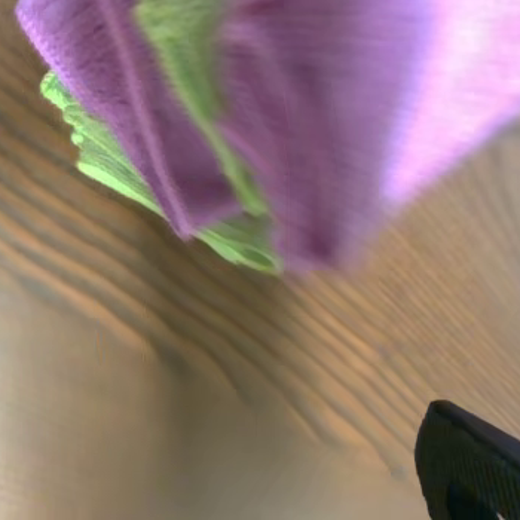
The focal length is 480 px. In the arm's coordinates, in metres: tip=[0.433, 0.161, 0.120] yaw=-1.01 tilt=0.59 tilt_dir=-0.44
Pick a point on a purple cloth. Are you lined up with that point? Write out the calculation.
Purple cloth: at (75, 17)
Going straight down, the gripper lands at: (39, 289)
Error right in the image ≈ 0.008 m
Error up in the image ≈ 0.103 m
Image right, in the arm's axes = (cos(yaw), sin(yaw)) = (cos(-1.01), sin(-1.01)) = (0.532, -0.847)
Image up, in the arm's axes = (-sin(yaw), cos(yaw)) = (0.847, 0.532)
Move = error right · image right + error up · image up = 0.008 · (0.532, -0.847) + 0.103 · (0.847, 0.532) = (0.091, 0.048) m
Goal = tip + move = (0.433, 0.161) + (0.091, 0.048) = (0.524, 0.209) m
Distance to move = √(0.091² + 0.048²) = 0.103 m
Lined up (within 0.02 m)? 0.103 ≥ 0.02, so no
